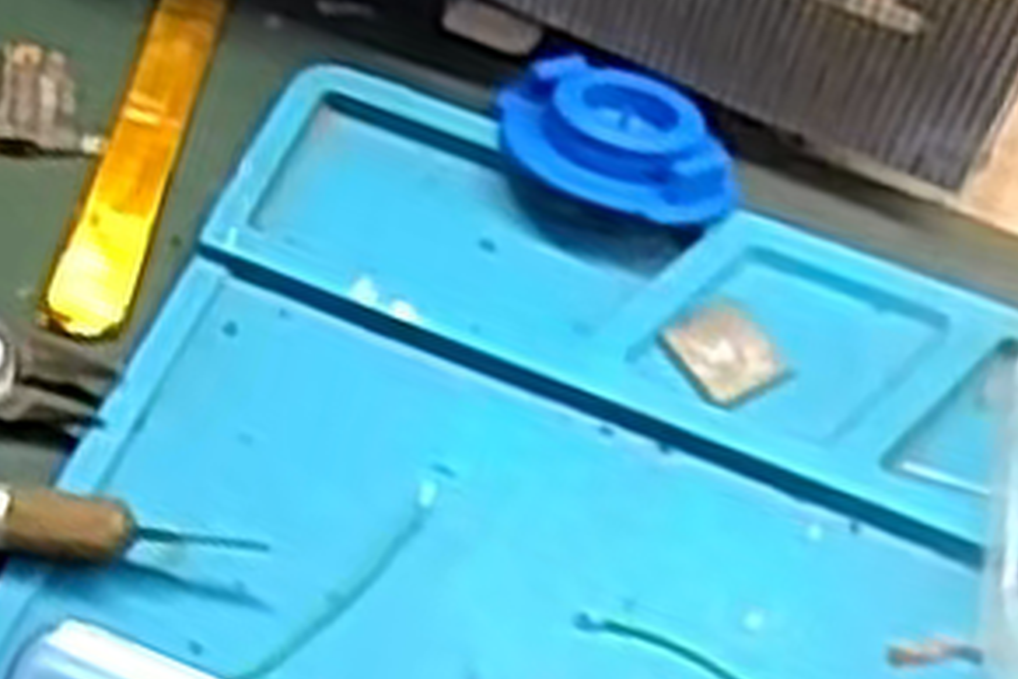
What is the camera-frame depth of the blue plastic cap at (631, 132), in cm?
32.9
